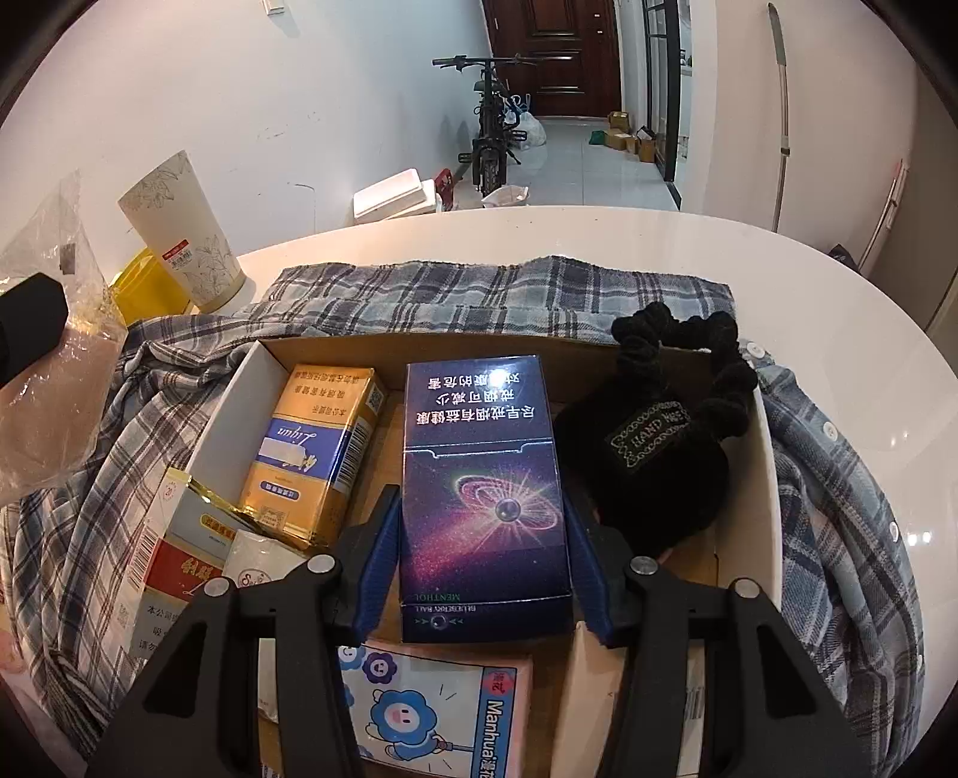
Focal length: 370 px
Operator: If the gold pack near column 312, row 454 slid steadily rightward across the picture while the dark blue cigarette pack near column 483, row 478 stayed put, would their side-to-side gap shrink at first?
Robot: yes
Operator: Which direction, left or right as seen in the image, should the dark blue cigarette pack near column 483, row 478 be nudged to get it farther from the gold pack near column 312, row 454?
Robot: right
